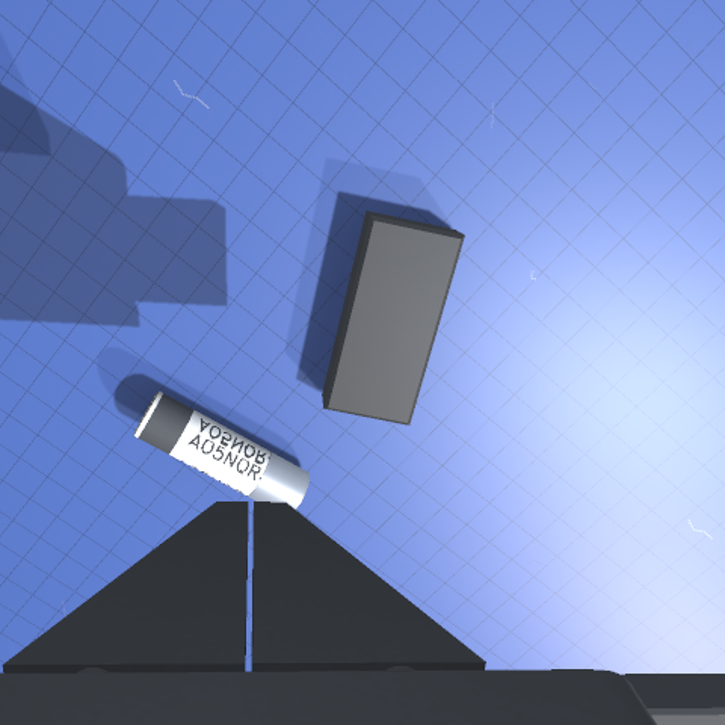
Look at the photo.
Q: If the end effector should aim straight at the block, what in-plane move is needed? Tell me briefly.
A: 3.6 cm right and 2.5 cm up in the gripper frame.
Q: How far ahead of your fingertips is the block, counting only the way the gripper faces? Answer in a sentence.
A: I'd say 4.7 cm.
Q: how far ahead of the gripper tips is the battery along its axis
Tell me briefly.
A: 4.8 cm.
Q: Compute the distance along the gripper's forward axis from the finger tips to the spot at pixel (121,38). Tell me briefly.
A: 6.6 cm forward.
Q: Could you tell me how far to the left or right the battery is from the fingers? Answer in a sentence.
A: It's 0.9 cm left.
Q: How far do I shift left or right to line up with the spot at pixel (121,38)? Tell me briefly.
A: 3.0 cm left, more or less.
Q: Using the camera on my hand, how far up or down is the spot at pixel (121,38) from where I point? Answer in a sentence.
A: Move 9.1 cm up.
